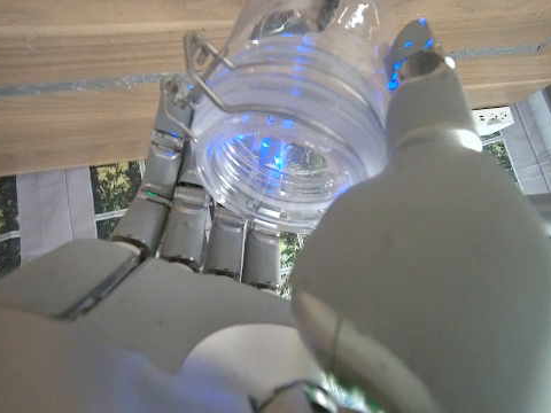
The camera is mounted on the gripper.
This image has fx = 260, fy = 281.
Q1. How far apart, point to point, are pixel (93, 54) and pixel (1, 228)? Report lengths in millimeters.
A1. 474 mm

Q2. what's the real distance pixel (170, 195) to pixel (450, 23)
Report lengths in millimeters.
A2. 470 mm

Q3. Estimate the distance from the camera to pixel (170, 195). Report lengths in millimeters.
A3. 108 mm

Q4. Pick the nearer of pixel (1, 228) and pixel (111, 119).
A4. Pixel (111, 119)

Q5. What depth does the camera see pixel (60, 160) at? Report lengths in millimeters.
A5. 507 mm

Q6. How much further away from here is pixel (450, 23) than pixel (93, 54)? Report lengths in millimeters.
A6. 83 mm

